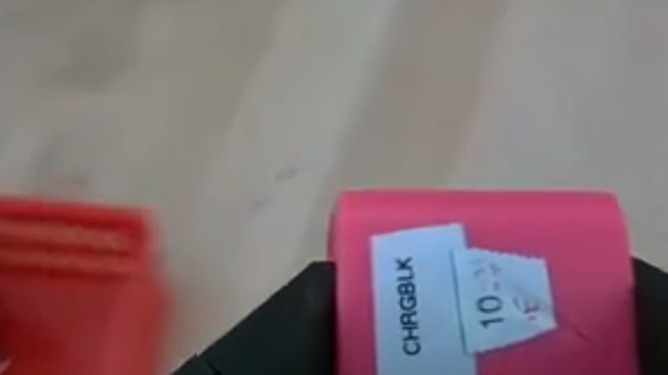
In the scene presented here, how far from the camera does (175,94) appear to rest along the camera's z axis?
1.053ft

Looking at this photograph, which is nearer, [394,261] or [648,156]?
[394,261]

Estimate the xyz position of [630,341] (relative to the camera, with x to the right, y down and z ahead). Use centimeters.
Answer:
(3.8, 2.0, 9.1)

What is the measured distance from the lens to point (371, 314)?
0.303 feet

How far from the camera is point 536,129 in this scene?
287mm

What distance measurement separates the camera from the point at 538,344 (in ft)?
0.295

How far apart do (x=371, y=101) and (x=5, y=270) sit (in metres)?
0.155

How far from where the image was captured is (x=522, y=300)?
3.61 inches

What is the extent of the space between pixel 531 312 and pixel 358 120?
21.6cm

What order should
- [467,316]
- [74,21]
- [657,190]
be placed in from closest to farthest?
[467,316] → [657,190] → [74,21]

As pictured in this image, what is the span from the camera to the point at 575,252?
0.307 feet

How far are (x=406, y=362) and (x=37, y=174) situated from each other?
0.265 meters

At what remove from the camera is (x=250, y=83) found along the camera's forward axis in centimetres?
31.6

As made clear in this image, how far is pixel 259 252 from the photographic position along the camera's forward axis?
0.290m

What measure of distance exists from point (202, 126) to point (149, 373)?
0.100 meters

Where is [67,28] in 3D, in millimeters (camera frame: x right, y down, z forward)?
(-119, -72, 342)

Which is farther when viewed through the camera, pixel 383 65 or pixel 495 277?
pixel 383 65

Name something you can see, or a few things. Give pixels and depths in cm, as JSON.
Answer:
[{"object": "white label", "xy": [476, 312], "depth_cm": 9.1}]
